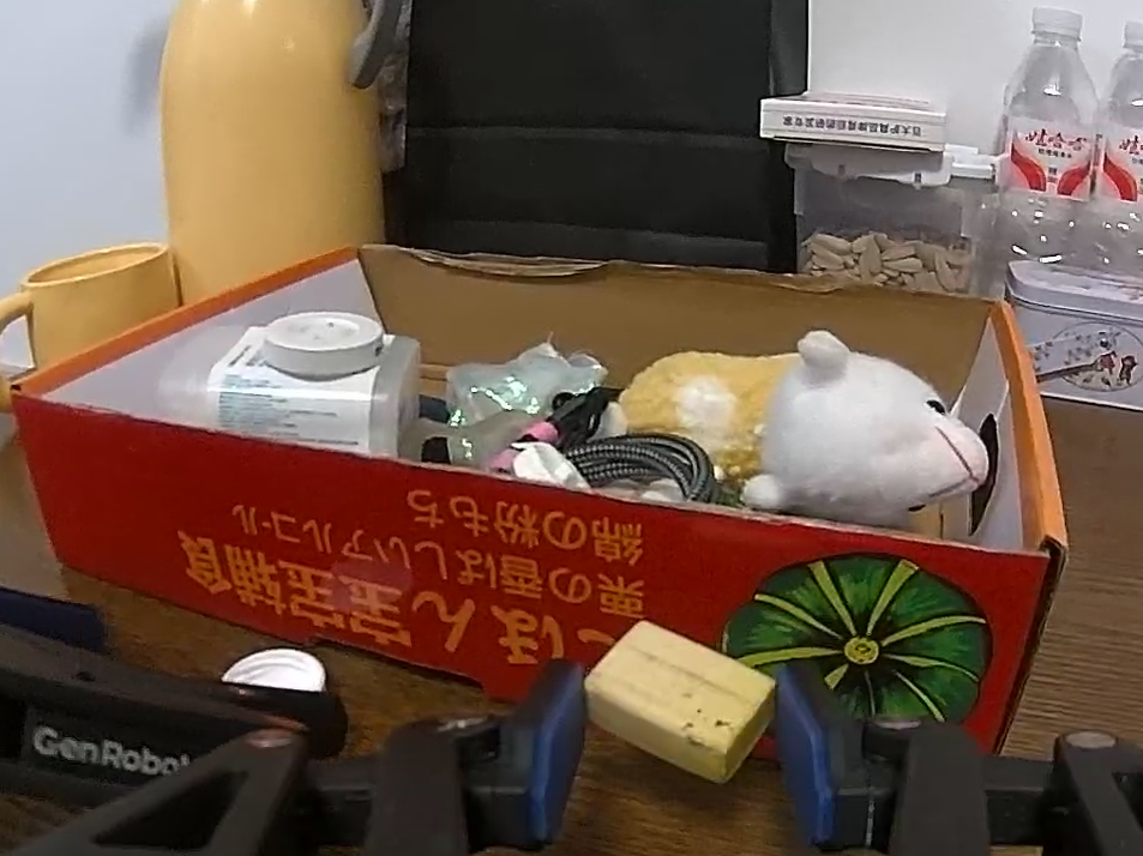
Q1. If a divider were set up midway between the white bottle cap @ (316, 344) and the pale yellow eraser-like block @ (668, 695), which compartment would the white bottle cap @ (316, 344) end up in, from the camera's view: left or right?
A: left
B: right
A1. A

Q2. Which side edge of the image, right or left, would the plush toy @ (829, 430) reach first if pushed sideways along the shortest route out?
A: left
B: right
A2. B

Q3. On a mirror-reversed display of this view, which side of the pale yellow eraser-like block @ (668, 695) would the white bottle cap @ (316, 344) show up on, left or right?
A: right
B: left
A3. A

